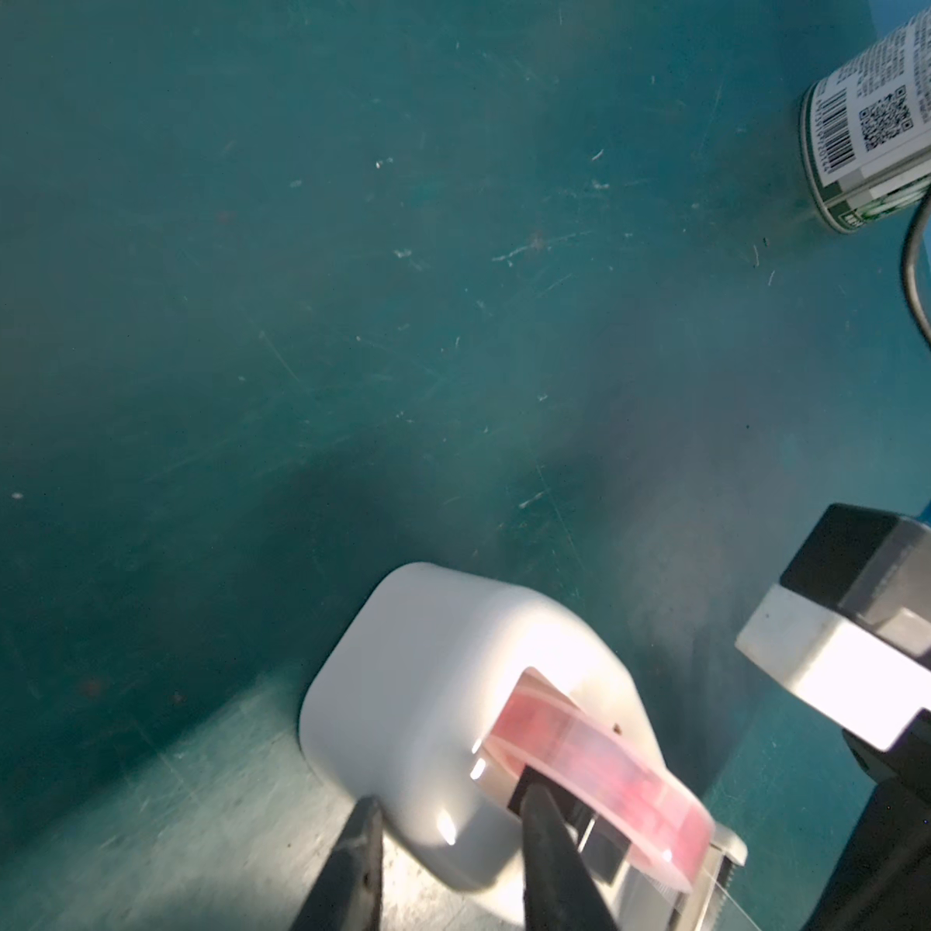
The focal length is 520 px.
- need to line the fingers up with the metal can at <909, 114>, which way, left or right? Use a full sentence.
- Relative to my fingers, the metal can at <909, 114> is on my right.
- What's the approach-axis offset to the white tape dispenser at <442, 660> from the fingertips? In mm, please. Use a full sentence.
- For the fingertips to be even with the white tape dispenser at <442, 660>, the arm must advance 12 mm.
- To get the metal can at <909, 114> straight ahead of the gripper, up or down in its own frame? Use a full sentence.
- In gripper coordinates, the vertical direction toward the metal can at <909, 114> is up.
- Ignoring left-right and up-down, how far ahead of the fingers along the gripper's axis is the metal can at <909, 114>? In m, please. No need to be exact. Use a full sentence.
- The forward offset of the metal can at <909, 114> from the gripper's fingertips along the tool axis is 0.20 m.
